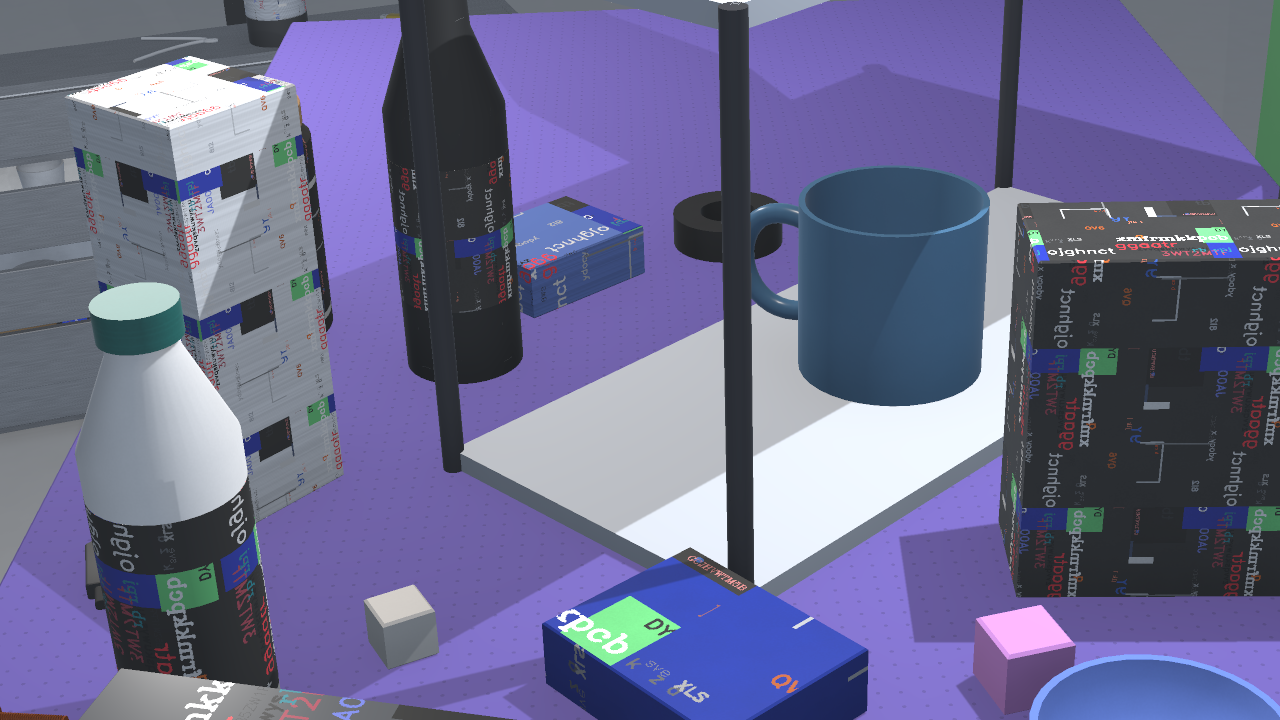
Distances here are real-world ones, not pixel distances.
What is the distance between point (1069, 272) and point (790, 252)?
1.289ft

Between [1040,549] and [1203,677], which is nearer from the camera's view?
[1203,677]

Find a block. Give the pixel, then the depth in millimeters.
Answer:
(1019, 655), 684 millimeters

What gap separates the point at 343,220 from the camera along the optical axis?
114.9 centimetres

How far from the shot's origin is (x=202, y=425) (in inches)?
25.10

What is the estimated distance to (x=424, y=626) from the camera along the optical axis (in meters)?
0.734

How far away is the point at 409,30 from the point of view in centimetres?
77.4

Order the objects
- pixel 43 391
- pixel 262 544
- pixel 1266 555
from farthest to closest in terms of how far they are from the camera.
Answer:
pixel 43 391 > pixel 262 544 > pixel 1266 555

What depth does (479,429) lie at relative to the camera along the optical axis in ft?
2.974

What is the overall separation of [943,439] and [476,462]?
21.5 centimetres

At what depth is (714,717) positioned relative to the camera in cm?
65.4

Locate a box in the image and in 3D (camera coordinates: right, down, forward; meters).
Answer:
(227, 244), at (-0.172, -0.048, 0.780)

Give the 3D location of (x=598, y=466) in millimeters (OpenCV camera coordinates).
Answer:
(-19, 48, 851)

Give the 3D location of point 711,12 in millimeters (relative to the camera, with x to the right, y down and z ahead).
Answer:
(25, -121, 651)

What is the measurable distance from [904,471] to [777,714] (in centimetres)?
20.3

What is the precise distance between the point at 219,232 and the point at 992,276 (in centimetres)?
44.0

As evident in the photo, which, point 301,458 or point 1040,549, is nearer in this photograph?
point 1040,549

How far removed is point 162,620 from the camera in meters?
0.654

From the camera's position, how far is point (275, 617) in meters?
0.770
